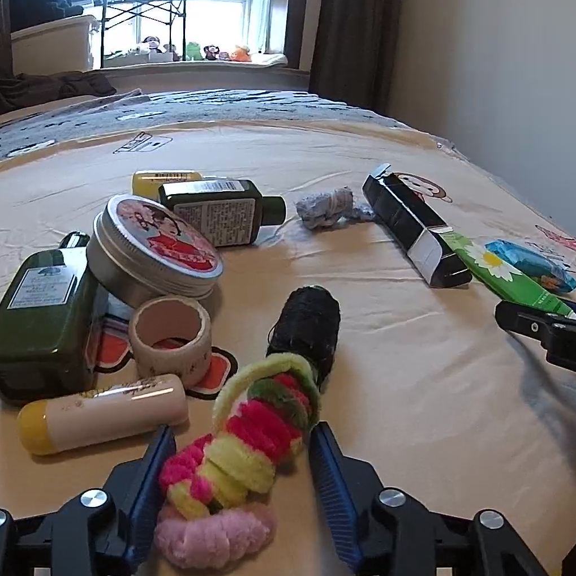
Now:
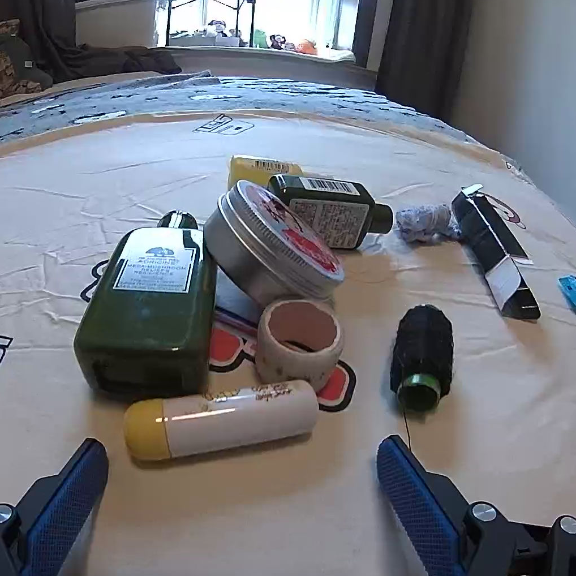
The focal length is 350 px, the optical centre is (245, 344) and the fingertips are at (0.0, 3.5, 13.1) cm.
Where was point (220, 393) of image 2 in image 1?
[95, 391]
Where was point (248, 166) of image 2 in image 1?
[147, 180]
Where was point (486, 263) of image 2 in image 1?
[405, 239]
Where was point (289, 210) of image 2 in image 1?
[172, 216]
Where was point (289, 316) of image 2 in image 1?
[158, 315]
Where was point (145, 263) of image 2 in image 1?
[36, 282]
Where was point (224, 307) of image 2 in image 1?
[115, 314]
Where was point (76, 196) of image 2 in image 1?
[1, 229]
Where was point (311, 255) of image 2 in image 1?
[178, 257]
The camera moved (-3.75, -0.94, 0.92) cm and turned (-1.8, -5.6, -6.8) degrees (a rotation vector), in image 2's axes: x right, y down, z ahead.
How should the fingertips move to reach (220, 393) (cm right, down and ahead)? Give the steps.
In image 1: (95, 391)
Lens distortion: too large to triangulate
Depth by eye ~ 11.7 cm
Right of the camera = (x - centre x) * depth / focal length = (220 - 245) * 11.7 / 350 = -0.8 cm
Down from the camera = (y - centre y) * depth / focal length = (393 - 344) * 11.7 / 350 = 1.6 cm
From the fingertips = (right, down, depth) - fingertips = (-0.8, 1.6, 11.7) - (0.0, 3.5, 13.1) = (-0.8, -1.9, -1.4) cm
Would the fingertips close on that exact spot? no
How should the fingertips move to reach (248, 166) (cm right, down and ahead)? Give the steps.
In image 1: (147, 180)
Lens distortion: too large to triangulate
Depth by eye ~ 23.1 cm
Right of the camera ~ 0.3 cm
Down from the camera ~ -13.0 cm
From the fingertips = (right, down, depth) - fingertips = (0.3, -13.0, 23.1) - (0.0, 3.5, 13.1) = (0.3, -16.5, 10.0) cm
Would the fingertips close on that exact spot? no
